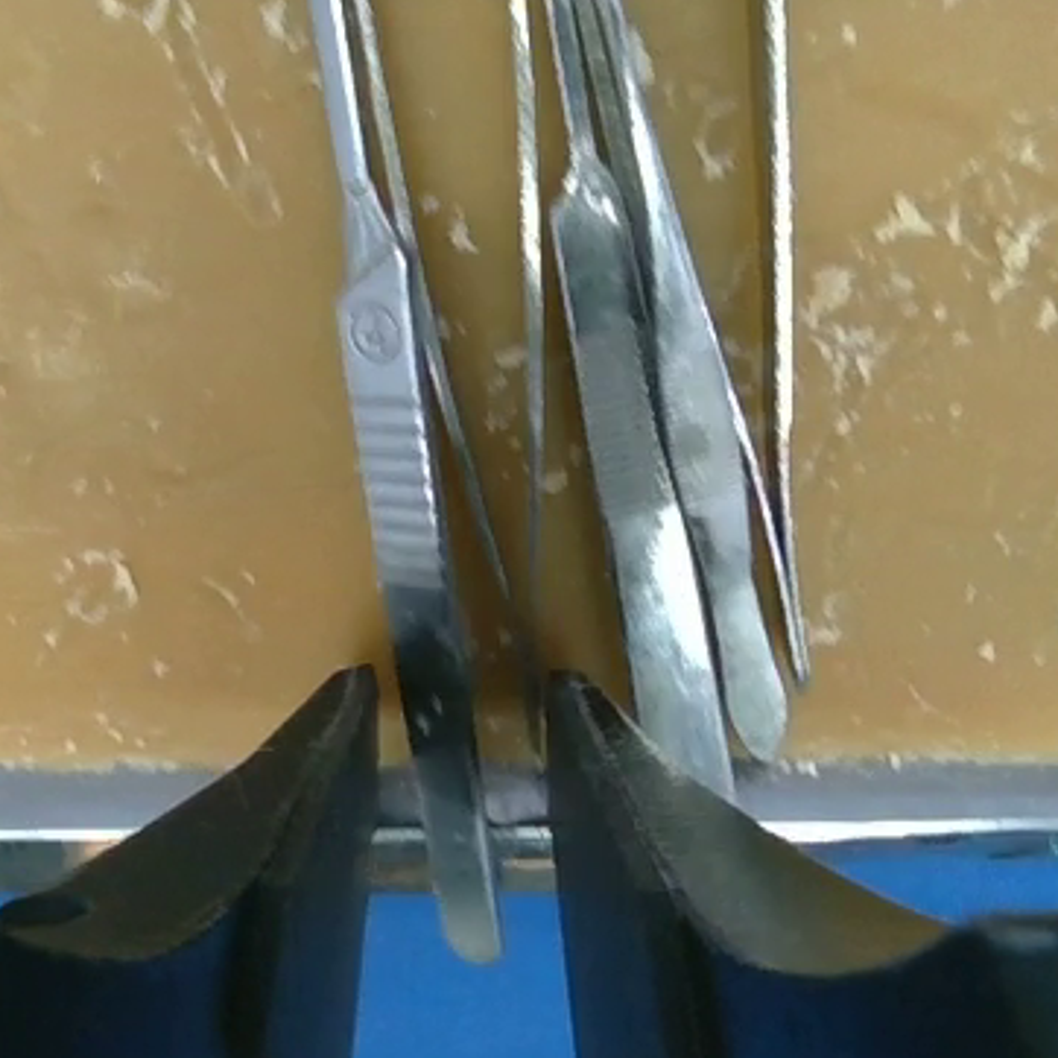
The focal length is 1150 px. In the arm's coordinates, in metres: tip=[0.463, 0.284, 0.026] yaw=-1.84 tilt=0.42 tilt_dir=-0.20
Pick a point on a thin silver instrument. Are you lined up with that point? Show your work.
Thin silver instrument: pixel (393, 422)
Where the gripper would land: (459, 697)
Error right in the image ≈ -0.007 m
Error up in the image ≈ 0.038 m
Image right, in the arm's axes = (cos(yaw), sin(yaw)) = (cos(-1.84), sin(-1.84)) = (-0.266, -0.964)
Image up, in the arm's axes = (-sin(yaw), cos(yaw)) = (0.964, -0.266)
Move = error right * image right + error up * image up = -0.007 * (-0.266, -0.964) + 0.038 * (0.964, -0.266) = (0.038, -0.003) m
New position = tip + move = (0.463, 0.284) + (0.038, -0.003) = (0.501, 0.281) m
Length of the move = sqrt(0.038^2 + (-0.003)^2) = 0.038 m
Lined up (within 0.02 m)? 0.038 >= 0.02, so no
